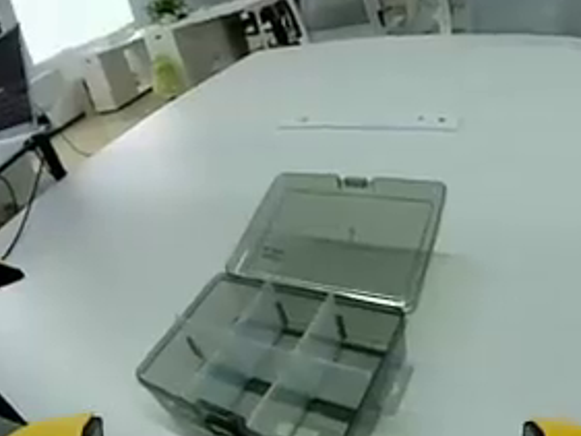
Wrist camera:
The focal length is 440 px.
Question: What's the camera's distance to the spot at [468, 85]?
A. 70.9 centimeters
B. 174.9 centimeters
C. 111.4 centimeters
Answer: A

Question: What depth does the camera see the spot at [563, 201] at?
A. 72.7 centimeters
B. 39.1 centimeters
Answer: B

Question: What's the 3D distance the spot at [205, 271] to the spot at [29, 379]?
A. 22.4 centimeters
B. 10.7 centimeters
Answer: A

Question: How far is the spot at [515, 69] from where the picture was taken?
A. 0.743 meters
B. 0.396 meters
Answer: A

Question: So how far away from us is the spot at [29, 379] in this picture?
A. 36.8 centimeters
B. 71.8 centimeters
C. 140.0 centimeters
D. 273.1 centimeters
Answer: A

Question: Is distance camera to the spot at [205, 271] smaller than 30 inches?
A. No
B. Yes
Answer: B

